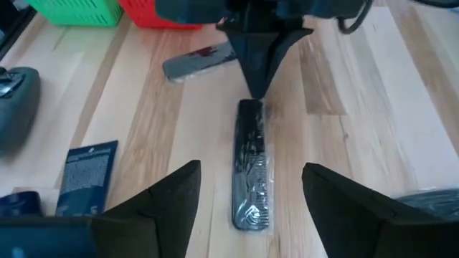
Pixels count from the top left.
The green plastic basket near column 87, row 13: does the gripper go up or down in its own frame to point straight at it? up
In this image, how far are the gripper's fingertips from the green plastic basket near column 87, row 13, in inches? 12.1
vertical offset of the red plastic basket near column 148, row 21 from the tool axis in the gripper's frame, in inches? up: 3.2
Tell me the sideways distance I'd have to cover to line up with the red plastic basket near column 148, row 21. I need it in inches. left: 4.5
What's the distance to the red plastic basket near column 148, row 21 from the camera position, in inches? 11.6
